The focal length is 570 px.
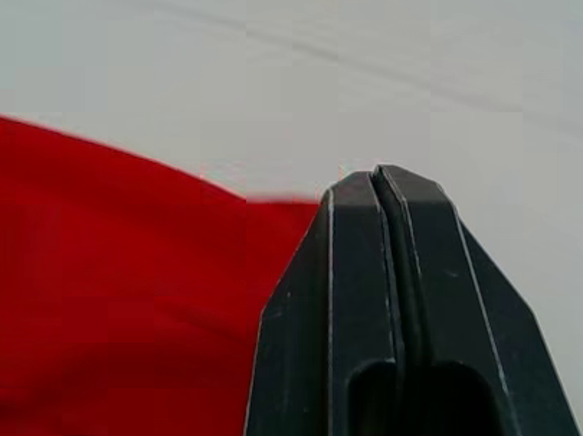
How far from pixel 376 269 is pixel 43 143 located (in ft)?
0.40

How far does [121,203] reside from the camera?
14.4 cm

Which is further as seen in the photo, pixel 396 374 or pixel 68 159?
pixel 68 159

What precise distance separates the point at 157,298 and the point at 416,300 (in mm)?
73

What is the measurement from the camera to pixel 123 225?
0.460 ft

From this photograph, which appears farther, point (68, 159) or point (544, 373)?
point (68, 159)

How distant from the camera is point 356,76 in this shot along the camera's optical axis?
24.6cm

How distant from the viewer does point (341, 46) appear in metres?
0.26

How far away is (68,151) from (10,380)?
2.58 inches

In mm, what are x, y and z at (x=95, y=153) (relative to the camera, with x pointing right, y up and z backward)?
(-52, 18, -156)

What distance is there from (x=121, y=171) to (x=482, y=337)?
0.12 meters

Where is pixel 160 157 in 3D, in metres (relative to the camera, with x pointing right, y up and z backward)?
(-0.042, 0.020, -0.186)

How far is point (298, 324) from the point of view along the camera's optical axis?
0.06 meters

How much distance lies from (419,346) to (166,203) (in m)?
0.10

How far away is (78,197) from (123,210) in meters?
0.01

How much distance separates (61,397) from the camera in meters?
0.11

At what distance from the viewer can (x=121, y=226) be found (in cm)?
14.0

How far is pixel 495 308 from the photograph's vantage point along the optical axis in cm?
6.2

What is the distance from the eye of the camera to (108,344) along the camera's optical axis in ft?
0.37

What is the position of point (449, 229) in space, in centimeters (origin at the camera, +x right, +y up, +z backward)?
(2.0, -0.1, -7.0)
